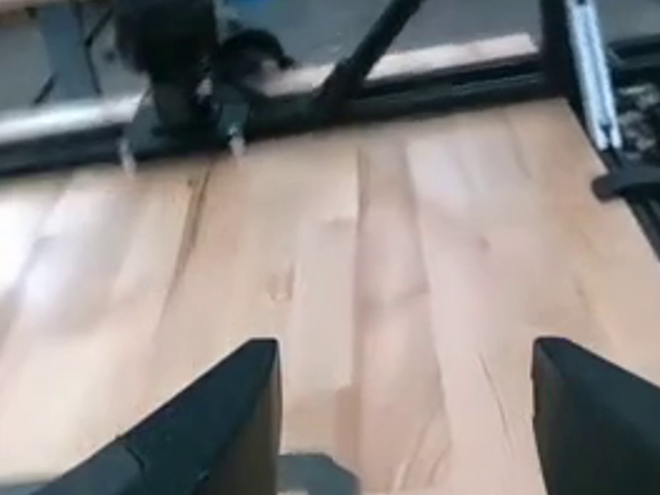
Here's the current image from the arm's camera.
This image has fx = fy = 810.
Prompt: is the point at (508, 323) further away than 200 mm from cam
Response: yes

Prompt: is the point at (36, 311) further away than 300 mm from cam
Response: yes

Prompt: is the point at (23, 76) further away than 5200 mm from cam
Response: no

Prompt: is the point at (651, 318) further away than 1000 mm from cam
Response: no

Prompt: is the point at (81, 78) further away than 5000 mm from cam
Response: no

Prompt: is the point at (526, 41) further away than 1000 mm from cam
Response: no

